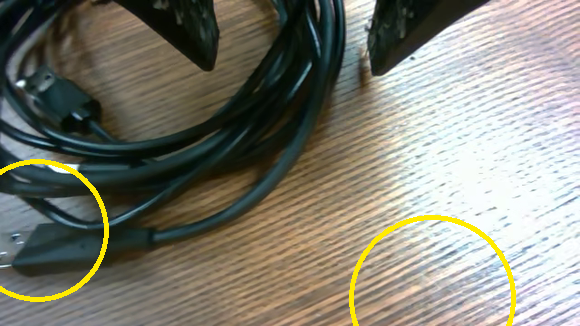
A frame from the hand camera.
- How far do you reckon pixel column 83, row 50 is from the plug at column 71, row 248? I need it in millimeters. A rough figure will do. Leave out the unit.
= 82
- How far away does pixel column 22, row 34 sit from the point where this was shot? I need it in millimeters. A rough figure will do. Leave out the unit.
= 119
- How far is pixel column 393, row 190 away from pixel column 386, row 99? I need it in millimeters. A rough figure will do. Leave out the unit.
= 31
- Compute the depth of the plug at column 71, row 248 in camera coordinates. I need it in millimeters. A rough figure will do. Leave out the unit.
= 84
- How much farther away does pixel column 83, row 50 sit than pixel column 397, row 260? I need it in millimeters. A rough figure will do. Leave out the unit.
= 38
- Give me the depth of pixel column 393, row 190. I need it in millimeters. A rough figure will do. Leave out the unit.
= 88
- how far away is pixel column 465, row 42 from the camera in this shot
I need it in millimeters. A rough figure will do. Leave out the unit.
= 102
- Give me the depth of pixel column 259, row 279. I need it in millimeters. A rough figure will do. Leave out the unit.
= 84
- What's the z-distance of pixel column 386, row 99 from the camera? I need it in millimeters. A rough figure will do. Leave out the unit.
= 98
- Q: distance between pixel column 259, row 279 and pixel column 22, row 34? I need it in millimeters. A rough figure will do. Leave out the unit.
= 137
